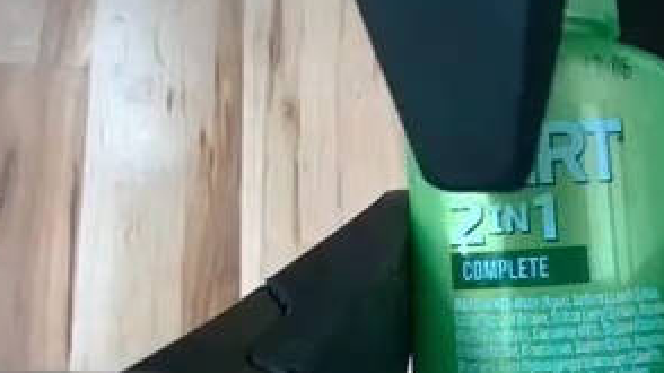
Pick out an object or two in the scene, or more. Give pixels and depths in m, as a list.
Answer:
- small bright green bottle (534,313): 0.085 m

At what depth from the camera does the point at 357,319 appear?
75mm

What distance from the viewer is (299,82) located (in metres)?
0.250

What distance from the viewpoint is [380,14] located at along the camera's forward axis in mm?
76

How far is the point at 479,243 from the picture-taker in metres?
0.088

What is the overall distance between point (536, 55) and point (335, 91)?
0.185 metres

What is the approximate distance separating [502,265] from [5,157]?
0.174 meters

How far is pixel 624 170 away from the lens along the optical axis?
0.084m

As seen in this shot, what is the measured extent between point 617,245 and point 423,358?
29 mm

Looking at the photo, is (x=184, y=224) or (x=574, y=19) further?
(x=184, y=224)

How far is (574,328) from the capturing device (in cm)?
8.3

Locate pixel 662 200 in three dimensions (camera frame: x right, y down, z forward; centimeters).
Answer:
(4.1, 0.2, 8.5)

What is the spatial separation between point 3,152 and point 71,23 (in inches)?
1.66

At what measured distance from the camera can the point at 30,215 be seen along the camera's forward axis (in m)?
0.220

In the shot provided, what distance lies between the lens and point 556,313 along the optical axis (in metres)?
0.084

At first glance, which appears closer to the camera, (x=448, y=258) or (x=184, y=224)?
(x=448, y=258)

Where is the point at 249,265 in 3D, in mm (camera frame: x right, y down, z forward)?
(-23, 23, 234)

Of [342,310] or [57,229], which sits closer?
[342,310]
